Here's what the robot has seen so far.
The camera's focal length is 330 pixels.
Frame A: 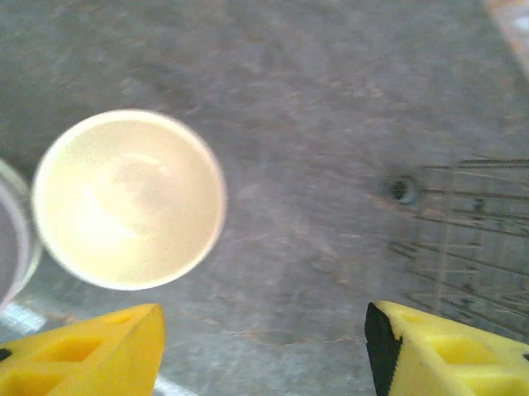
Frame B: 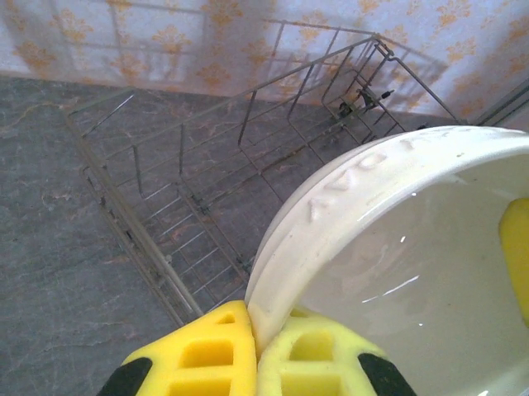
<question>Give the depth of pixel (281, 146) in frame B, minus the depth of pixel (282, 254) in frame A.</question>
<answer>0.257m</answer>
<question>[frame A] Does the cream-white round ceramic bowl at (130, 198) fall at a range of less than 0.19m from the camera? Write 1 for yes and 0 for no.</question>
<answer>0</answer>
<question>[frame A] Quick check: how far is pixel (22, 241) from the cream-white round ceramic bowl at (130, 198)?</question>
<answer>0.089m</answer>
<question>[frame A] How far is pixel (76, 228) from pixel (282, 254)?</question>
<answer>0.195m</answer>
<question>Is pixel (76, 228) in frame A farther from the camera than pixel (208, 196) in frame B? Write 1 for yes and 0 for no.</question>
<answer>0</answer>
